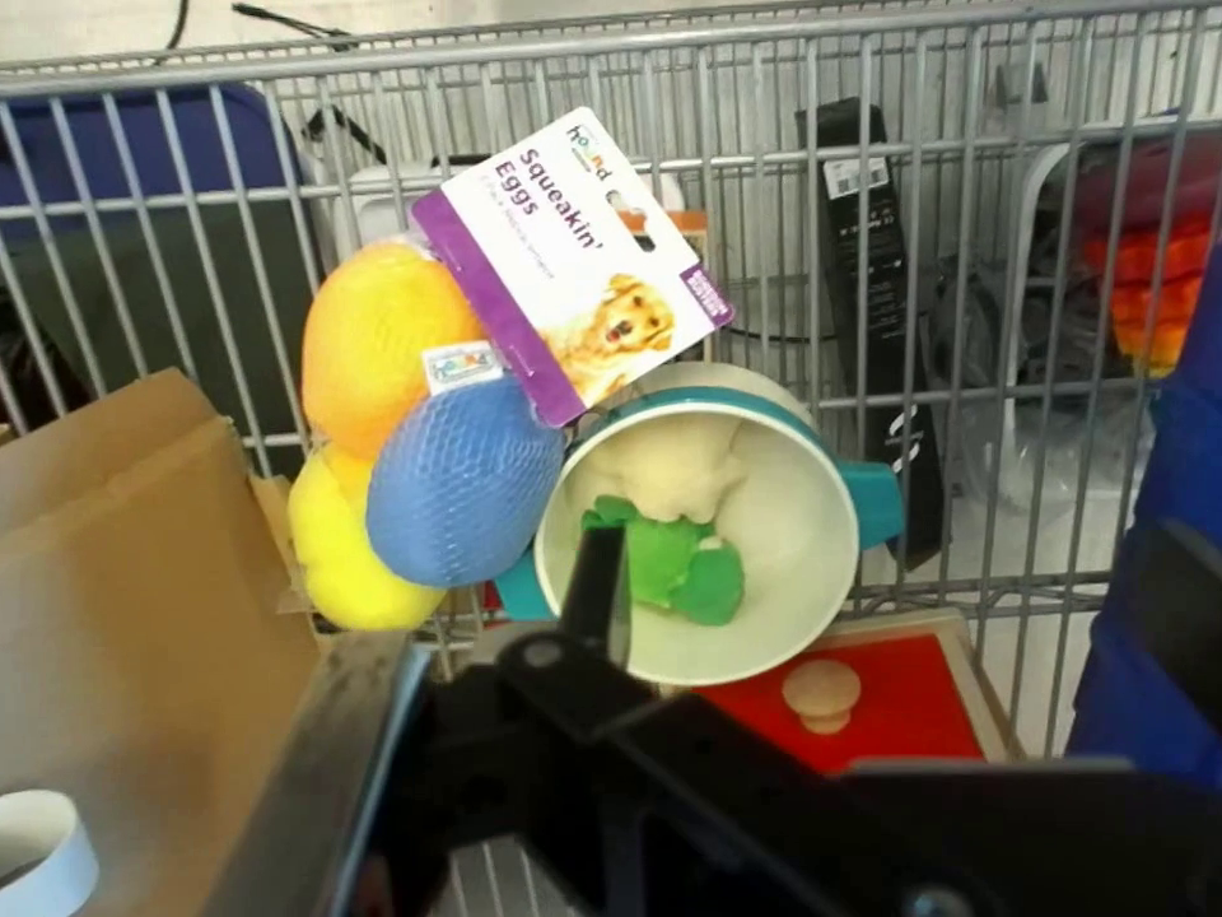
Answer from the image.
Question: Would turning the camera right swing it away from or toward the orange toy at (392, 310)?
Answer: away from

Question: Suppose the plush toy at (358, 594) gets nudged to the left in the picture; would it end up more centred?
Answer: no

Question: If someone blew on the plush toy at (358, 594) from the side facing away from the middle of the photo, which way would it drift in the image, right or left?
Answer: right

